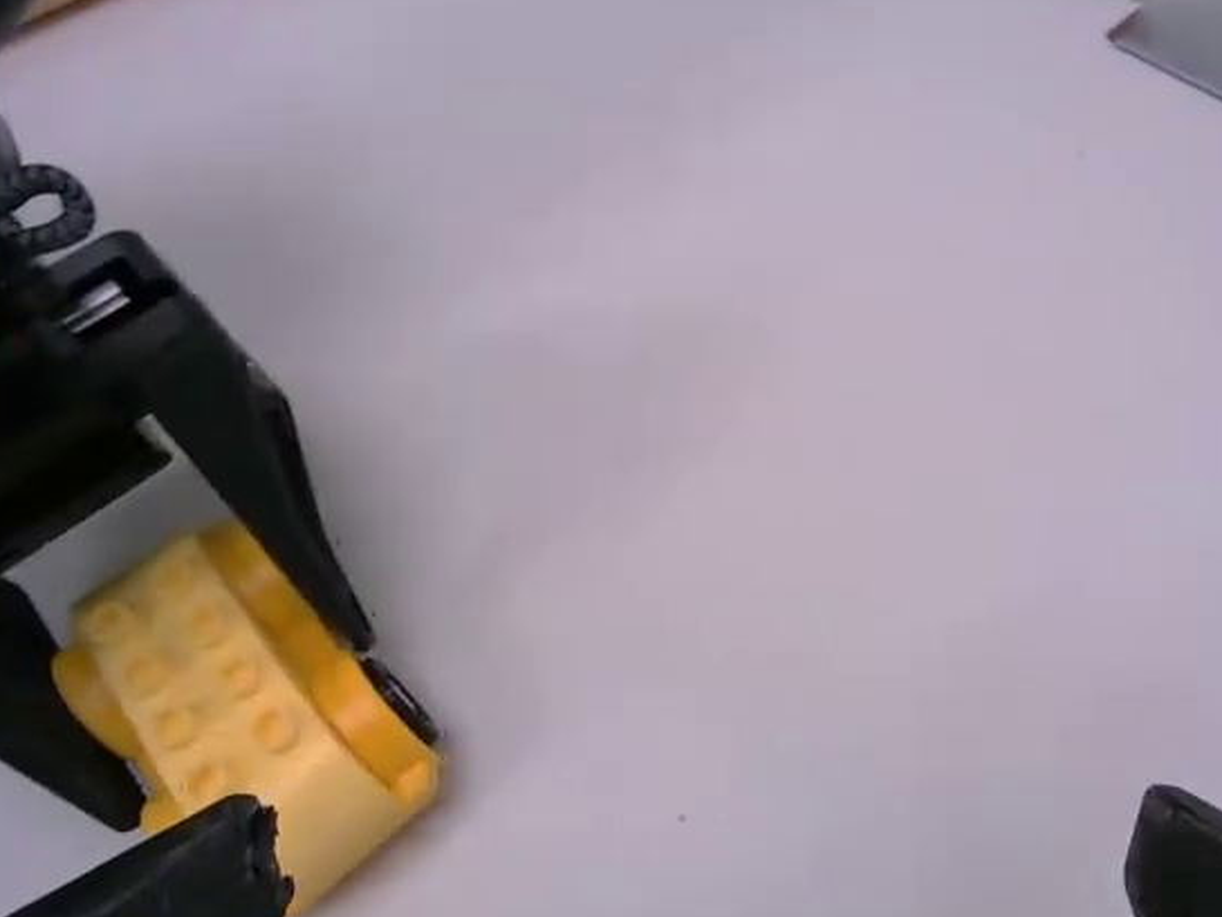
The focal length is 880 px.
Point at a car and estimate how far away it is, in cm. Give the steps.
Pixel: (250, 723)
Opposite edges: (109, 583), (360, 864)
Apparent size = sqrt((360 - 109)^2 + (864 - 583)^2) = 377 px
Real size: about 8.9 cm
Distance from the camera = focal length * real size / apparent size = 880 * 8.9 / 377 = 20.8 cm
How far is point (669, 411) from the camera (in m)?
0.269
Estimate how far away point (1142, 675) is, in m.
0.225
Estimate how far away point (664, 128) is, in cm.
33.1
